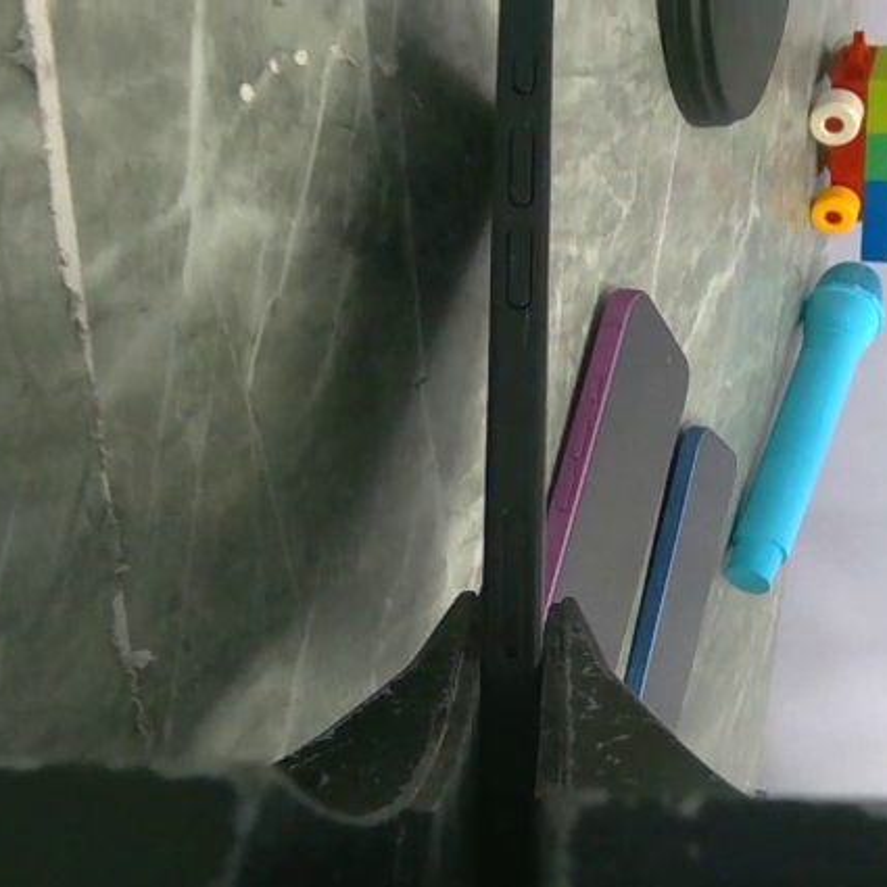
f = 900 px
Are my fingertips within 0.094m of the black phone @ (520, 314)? yes
